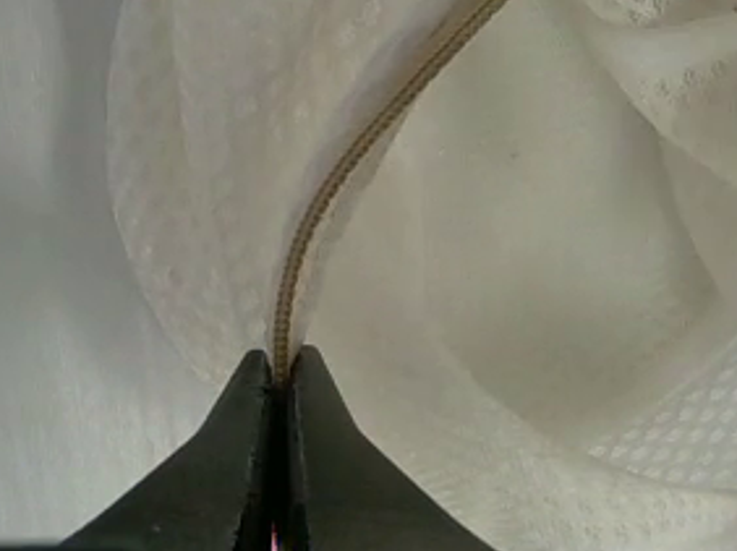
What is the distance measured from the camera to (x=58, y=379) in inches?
6.97

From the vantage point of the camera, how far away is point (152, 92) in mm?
168

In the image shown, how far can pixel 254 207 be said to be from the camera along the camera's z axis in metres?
0.16

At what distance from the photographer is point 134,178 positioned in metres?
0.17

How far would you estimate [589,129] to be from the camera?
0.21 meters

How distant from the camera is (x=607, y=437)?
233 mm

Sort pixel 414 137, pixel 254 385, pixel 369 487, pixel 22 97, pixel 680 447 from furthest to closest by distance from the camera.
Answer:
pixel 680 447 → pixel 414 137 → pixel 22 97 → pixel 254 385 → pixel 369 487

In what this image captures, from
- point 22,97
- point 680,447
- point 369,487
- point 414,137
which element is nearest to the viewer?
point 369,487

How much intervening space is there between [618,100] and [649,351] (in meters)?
0.06

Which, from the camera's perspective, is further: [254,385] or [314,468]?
[254,385]

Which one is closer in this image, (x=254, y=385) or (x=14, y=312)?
(x=254, y=385)

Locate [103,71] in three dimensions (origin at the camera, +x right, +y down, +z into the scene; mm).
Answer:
(-44, -34, 166)

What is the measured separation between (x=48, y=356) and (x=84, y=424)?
0.049 ft

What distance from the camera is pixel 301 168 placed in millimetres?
155

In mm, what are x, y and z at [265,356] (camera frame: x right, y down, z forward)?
(-14, 11, 139)

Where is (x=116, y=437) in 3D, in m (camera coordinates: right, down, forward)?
(-0.046, 0.030, 0.185)

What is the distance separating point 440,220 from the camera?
0.672ft

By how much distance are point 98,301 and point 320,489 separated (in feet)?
0.31

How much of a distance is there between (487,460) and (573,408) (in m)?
0.03

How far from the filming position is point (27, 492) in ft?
0.59

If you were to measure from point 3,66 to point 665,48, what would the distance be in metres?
0.13

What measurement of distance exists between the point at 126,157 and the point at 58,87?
1.6cm

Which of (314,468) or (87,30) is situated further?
(87,30)
